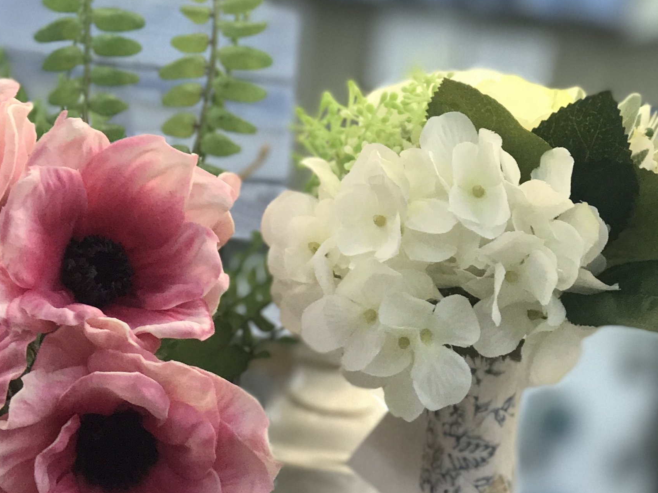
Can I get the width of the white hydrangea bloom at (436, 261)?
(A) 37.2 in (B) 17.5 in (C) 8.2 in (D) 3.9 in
D
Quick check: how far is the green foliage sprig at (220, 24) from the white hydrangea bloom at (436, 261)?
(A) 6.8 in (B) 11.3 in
A
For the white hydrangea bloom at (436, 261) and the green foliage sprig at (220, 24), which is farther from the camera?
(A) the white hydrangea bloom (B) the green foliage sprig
B
